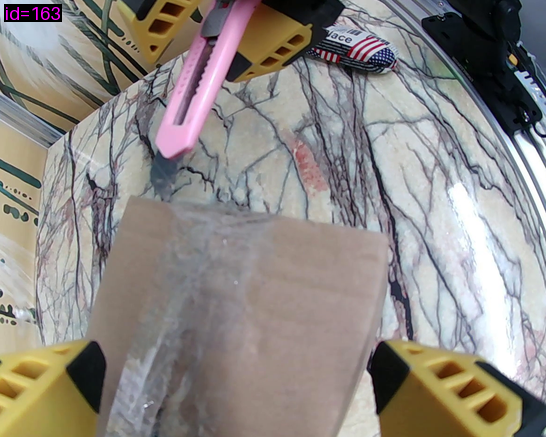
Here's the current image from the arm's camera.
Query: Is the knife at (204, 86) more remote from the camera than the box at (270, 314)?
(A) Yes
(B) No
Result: A
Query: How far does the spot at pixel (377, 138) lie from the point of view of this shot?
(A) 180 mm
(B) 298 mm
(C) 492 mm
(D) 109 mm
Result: B
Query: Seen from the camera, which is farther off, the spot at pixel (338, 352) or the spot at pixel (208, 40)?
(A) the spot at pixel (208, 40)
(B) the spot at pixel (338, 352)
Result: A
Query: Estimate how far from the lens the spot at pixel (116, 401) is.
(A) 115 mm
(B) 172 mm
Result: A
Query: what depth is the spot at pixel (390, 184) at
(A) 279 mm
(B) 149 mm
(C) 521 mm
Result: A
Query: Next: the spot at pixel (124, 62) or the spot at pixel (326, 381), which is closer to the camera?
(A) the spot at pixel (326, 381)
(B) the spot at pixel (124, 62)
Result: A
